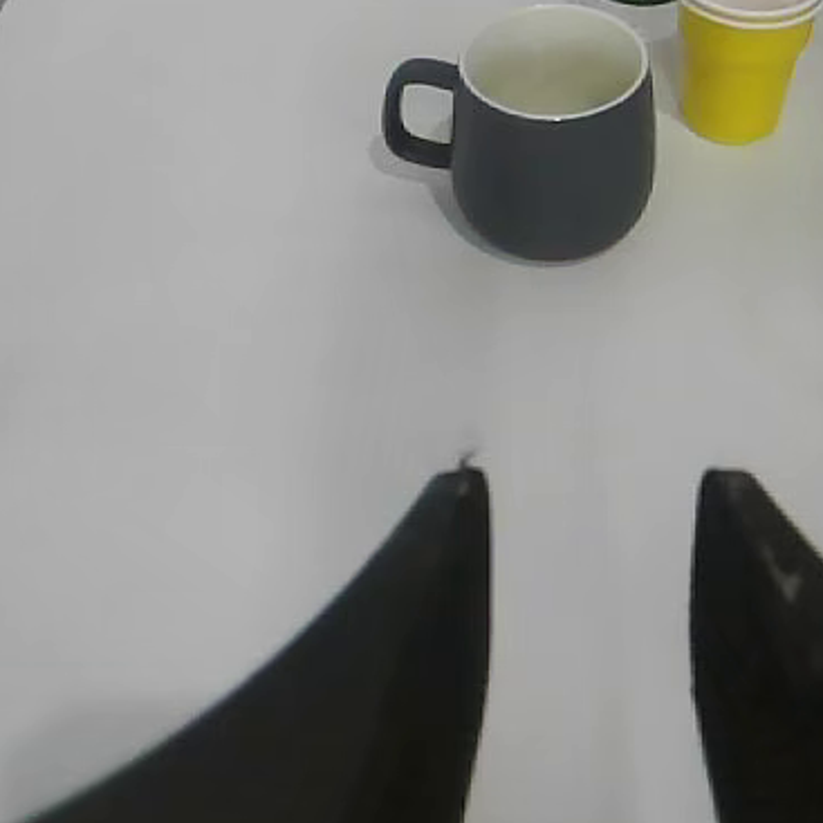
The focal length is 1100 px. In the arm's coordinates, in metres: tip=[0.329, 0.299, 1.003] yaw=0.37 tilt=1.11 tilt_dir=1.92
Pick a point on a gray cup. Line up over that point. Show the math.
Gray cup: at (555, 133)
Spot straight below the gripper: below the picture
Error right in the picture ≈ -0.002 m
Error up in the picture ≈ 0.267 m
Picture right, in the arm's axes = (cos(yaw), sin(yaw)) = (cos(0.37), sin(0.37)) = (0.932, 0.362)
Picture up, in the arm's axes = (-sin(yaw), cos(yaw)) = (-0.362, 0.932)
Move = error right · picture right + error up · picture up = -0.002 · (0.932, 0.362) + 0.267 · (-0.362, 0.932) = (-0.099, 0.248) m
Goal = tip + move = (0.329, 0.299) + (-0.099, 0.248) = (0.230, 0.547) m
Length of the move = √((-0.099)² + 0.248²) = 0.267 m
Lined up already (within 0.02 m)? 0.267 ≥ 0.02, so no
